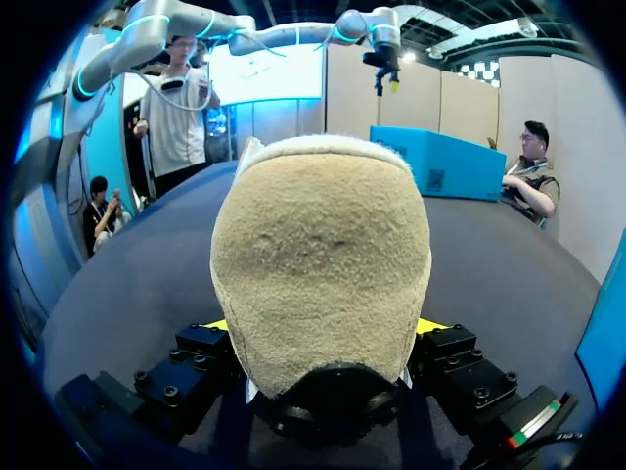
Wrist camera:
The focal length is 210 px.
[request] What's the depth of the point at [304, 289] in this frame, in inches? Number only.
[reply] 2.1
[request] What's the depth of the point at [186, 210] in this frame, in inches? Number only.
[reply] 13.0
[request] What's the depth of the point at [412, 111] in this frame, in inches? Number only.
[reply] 73.7
[request] What's the depth of the point at [349, 295] in this frame, in inches? Number only.
[reply] 2.2
[request] What's the depth of the point at [296, 134] in this frame, in inches? Number only.
[reply] 69.4
[request] What's the depth of the point at [195, 293] in this frame, in inches? Number only.
[reply] 6.1
